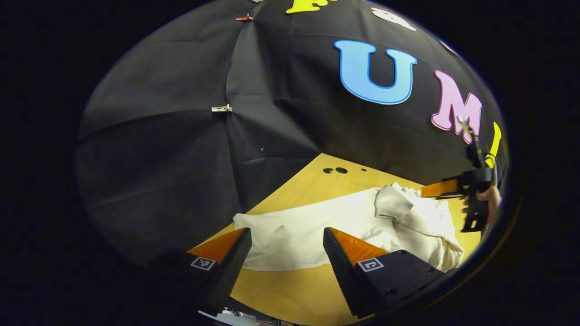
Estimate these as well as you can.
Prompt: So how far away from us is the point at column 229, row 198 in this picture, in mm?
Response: 671

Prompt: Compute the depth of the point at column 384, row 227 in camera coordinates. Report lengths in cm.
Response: 27.3

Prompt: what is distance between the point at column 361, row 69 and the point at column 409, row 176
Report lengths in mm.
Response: 583

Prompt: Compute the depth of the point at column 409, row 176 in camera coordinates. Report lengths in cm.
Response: 52.8

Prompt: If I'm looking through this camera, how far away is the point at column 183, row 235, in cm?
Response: 47.7

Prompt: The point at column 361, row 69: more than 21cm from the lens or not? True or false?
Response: True.

